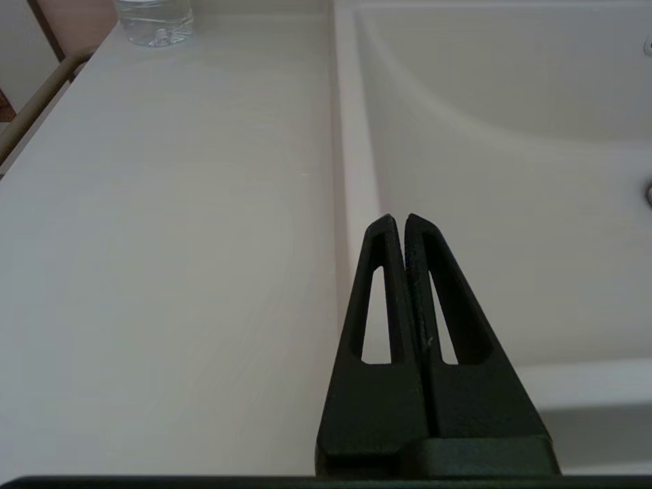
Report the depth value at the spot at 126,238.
28.1 cm or so.
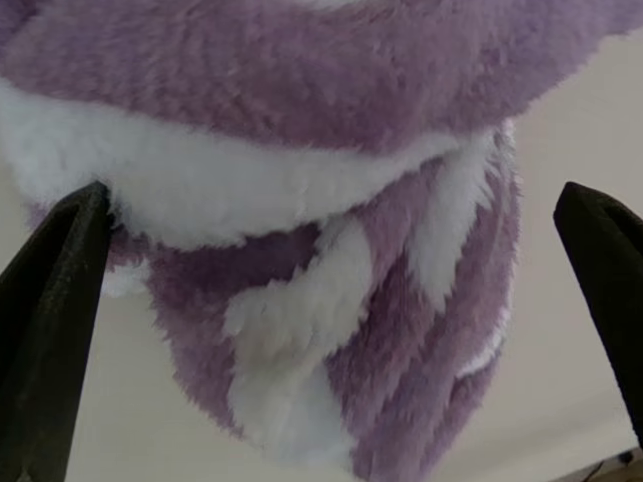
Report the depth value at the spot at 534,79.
10.6 cm or so.
